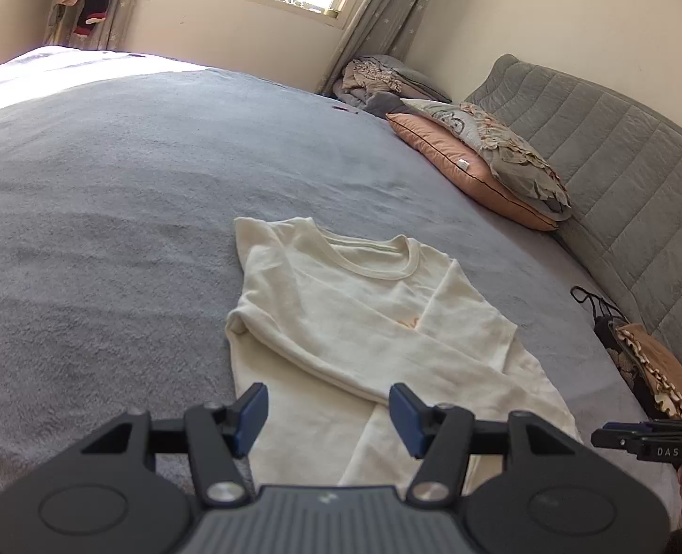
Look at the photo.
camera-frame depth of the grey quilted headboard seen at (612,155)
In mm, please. 866
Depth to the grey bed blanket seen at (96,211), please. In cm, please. 27.5
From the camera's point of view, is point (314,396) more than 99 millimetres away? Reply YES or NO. YES
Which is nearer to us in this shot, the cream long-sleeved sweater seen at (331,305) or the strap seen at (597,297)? cream long-sleeved sweater
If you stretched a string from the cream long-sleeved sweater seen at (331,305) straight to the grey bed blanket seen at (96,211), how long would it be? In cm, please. 24.7
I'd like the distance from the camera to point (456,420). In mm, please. 90
